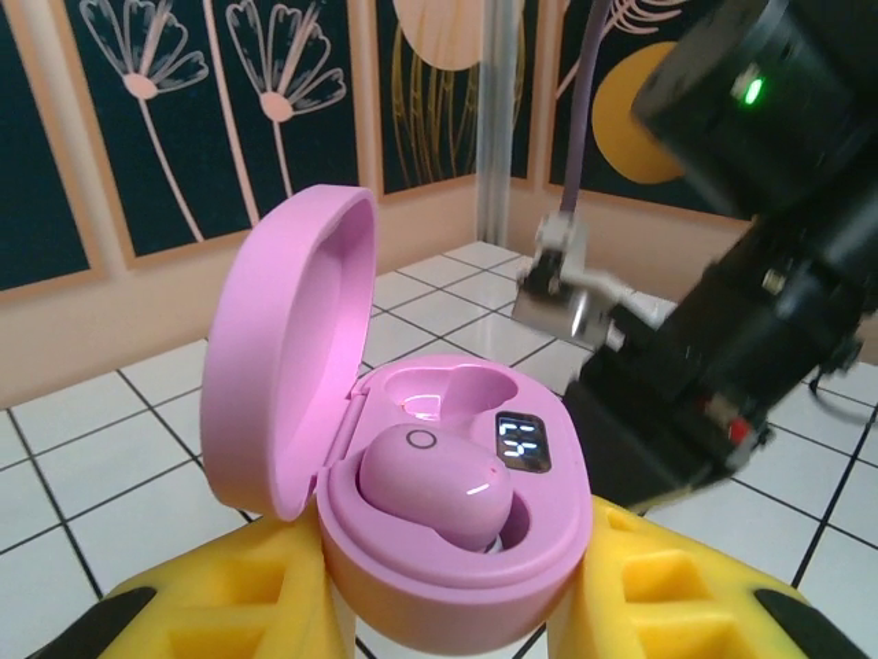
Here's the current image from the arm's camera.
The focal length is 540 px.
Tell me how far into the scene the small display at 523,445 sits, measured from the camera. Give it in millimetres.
The camera is 87 millimetres from the small display at 523,445.

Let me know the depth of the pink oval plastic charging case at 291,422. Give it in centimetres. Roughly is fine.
8 centimetres.

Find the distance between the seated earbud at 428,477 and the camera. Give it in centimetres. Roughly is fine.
7 centimetres.

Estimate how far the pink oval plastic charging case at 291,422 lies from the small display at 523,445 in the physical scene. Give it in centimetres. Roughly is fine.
That's roughly 4 centimetres.

